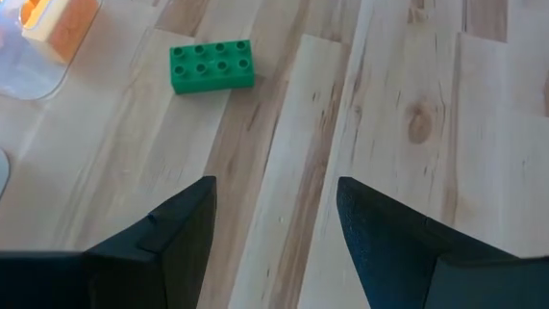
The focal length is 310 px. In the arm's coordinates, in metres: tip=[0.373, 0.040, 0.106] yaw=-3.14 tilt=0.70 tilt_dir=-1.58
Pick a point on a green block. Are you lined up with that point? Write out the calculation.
Green block: at (212, 66)
Where the gripper would land if it went straight down: (267, 223)
Error right in the image ~ -0.042 m
Error up in the image ~ 0.115 m
Image right, in the arm's axes = (cos(yaw), sin(yaw)) = (cos(-3.14), sin(-3.14)) = (-1.000, -0.002)
Image up, in the arm's axes = (-sin(yaw), cos(yaw)) = (0.002, -1.000)
Move = error right * image right + error up * image up = -0.042 * (-1.000, -0.002) + 0.115 * (0.002, -1.000) = (0.042, -0.115) m
New position = tip + move = (0.373, 0.040) + (0.042, -0.115) = (0.415, -0.075) m
Length of the move = sqrt(0.042**2 + (-0.115)**2) = 0.122 m
Lined up (within 0.02 m)? 0.122 >= 0.02, so no
